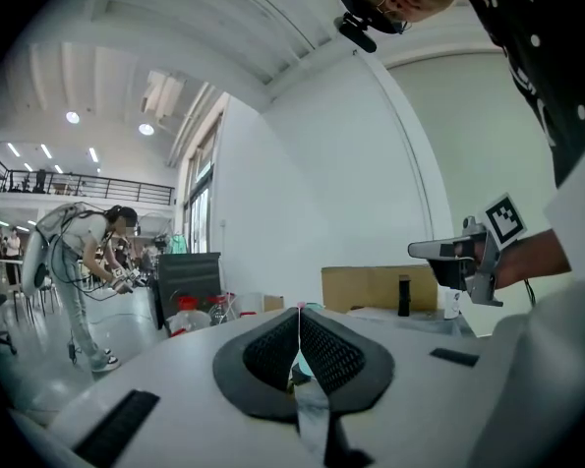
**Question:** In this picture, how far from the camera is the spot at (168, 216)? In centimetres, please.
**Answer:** Approximately 471.3 centimetres.

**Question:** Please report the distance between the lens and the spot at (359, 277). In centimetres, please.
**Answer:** Approximately 73.8 centimetres.

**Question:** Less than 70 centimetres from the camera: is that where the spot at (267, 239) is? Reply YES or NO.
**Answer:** NO.

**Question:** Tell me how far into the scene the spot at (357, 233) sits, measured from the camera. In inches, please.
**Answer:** Approximately 31.1 inches.

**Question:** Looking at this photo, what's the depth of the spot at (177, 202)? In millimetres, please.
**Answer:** Approximately 4450 millimetres.

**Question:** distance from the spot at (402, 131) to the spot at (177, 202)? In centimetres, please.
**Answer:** Approximately 603.4 centimetres.

